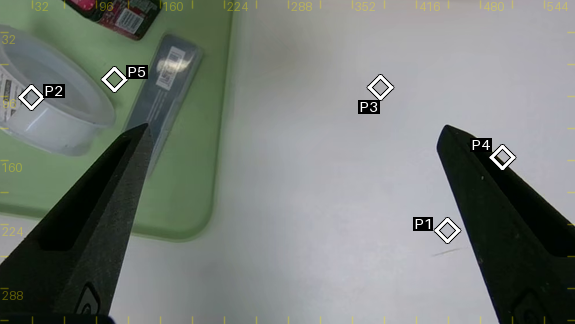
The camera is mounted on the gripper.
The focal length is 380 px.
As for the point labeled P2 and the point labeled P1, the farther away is the point labeled P1.
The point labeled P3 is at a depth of 31.6 cm.
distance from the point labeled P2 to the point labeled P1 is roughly 33.0 cm
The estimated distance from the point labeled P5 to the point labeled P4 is 33.6 cm.
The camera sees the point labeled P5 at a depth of 31.9 cm.
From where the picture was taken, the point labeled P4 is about 31.8 cm away.
